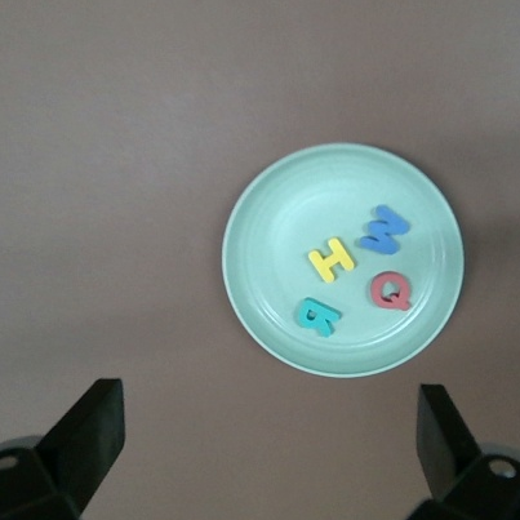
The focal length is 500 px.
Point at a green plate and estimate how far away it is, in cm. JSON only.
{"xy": [320, 194], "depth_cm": 43.2}
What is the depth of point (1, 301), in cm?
47.9
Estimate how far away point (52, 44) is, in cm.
43.5
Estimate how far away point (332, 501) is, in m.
0.485
